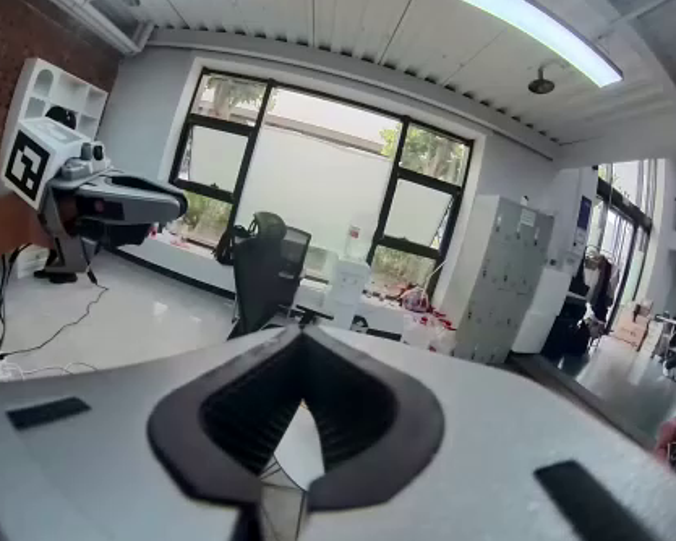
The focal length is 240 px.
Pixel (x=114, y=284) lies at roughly 6.3 feet from the camera.
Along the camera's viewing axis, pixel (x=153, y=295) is 6.9 feet out.
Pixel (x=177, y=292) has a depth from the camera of 7.8 feet.
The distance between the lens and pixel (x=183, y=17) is 4.6 feet.
